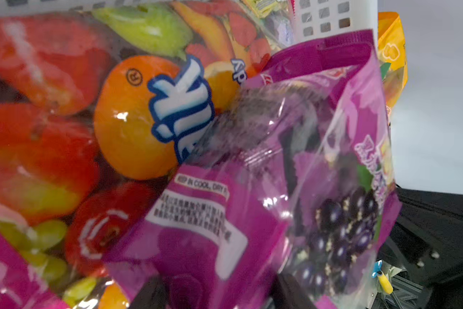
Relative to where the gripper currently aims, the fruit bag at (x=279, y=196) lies 22 millimetres to the right and 36 millimetres up.
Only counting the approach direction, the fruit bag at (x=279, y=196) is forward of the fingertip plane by 7 millimetres.
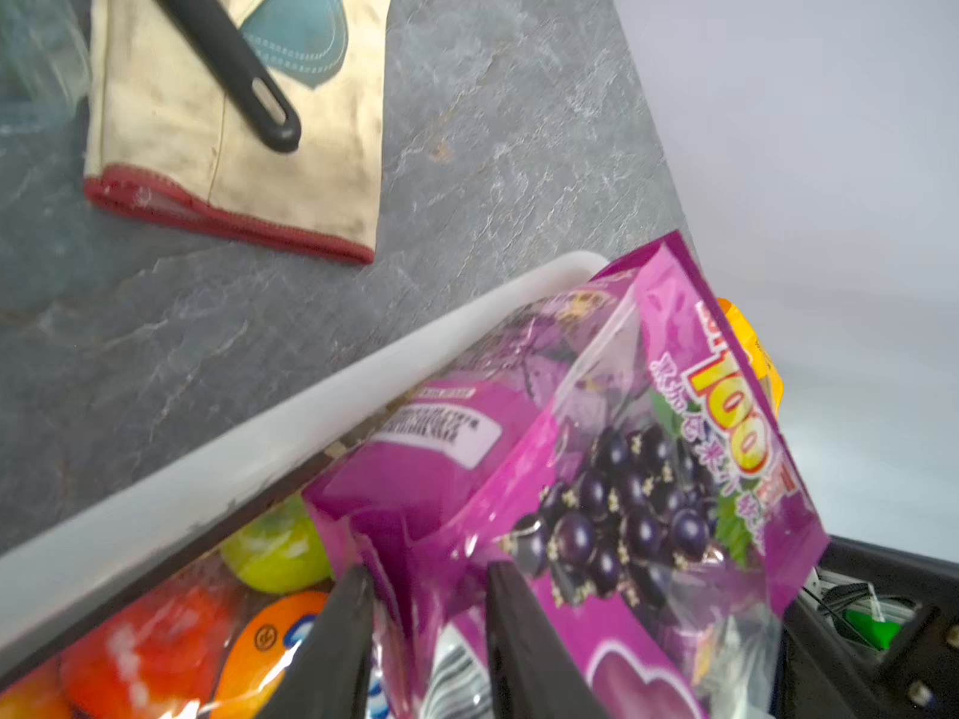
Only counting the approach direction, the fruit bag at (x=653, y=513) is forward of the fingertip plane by 22 millimetres.
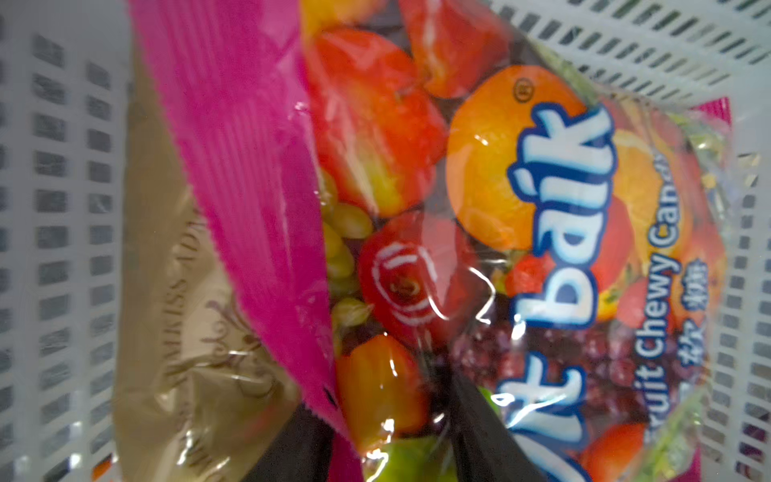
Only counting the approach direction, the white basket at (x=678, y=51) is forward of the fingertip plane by 74 millimetres.
